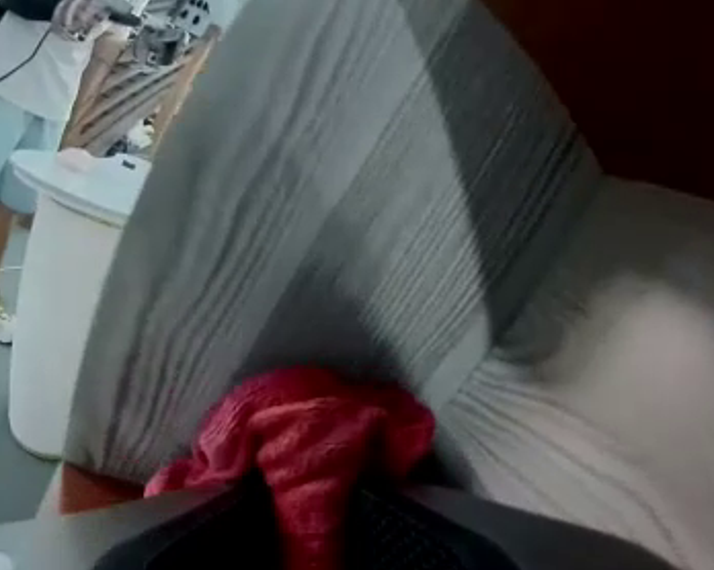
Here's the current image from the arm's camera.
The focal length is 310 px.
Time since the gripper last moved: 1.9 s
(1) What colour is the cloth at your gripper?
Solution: The cloth at my gripper is pinkish red.
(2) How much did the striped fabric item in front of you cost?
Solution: I can't tell from the photo what the striped fabric item cost.
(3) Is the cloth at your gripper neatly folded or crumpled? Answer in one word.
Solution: Crumpled
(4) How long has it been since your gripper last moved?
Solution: 1.9 seconds
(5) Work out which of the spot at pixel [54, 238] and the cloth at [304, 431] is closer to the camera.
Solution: the cloth at [304, 431]
